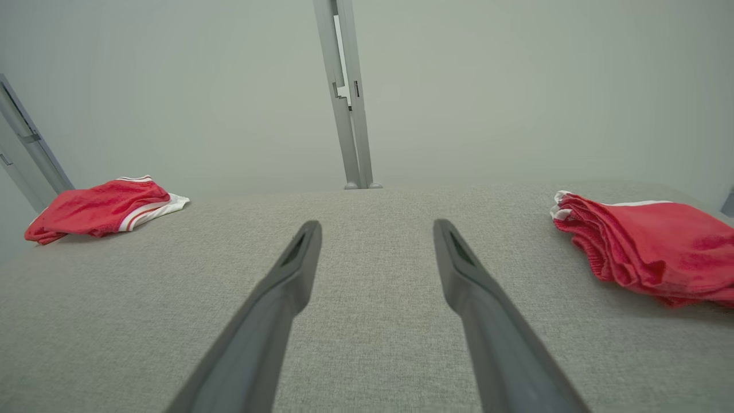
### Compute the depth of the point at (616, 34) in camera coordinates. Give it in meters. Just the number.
0.542

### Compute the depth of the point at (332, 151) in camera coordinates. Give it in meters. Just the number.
0.762

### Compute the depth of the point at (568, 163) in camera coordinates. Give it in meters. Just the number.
0.684

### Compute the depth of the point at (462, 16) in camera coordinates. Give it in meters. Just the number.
0.566

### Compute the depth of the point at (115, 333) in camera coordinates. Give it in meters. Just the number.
0.256

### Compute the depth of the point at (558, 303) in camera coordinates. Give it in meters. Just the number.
0.230

